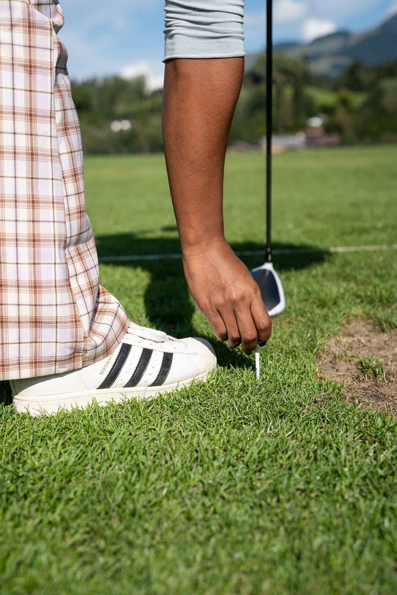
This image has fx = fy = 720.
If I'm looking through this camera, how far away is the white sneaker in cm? 97.7
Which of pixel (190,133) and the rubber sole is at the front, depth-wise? pixel (190,133)
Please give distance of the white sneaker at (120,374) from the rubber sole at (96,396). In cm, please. 4.4
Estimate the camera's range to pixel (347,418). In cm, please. 93.1
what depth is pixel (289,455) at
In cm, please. 85.2
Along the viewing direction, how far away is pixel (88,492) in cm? 79.5
